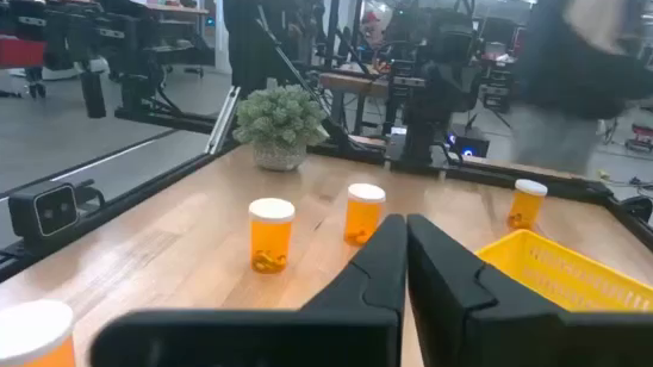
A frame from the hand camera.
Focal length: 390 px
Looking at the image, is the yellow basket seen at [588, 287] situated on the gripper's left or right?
Right
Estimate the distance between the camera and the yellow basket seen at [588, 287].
~39.1 centimetres
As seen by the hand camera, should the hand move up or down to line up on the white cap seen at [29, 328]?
Down
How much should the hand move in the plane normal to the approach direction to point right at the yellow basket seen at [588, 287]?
21.8 centimetres to the right and 18.8 centimetres down
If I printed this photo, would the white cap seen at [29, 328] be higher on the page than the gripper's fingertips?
No
